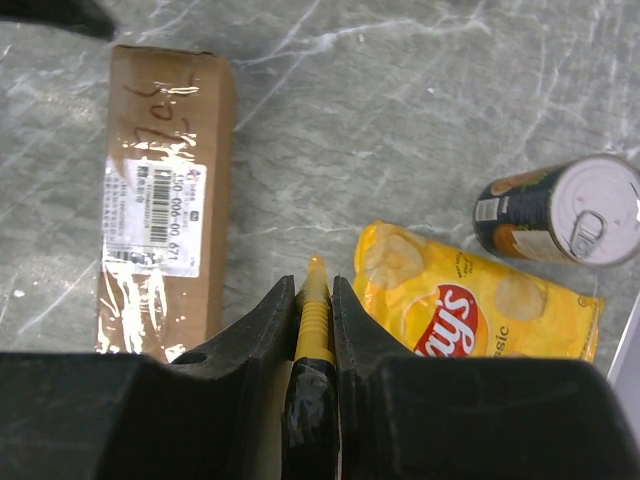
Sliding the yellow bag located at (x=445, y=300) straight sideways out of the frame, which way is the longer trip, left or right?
Left.

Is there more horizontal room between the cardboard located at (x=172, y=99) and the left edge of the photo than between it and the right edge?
No.

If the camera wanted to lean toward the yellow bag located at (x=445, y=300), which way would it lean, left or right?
Right.

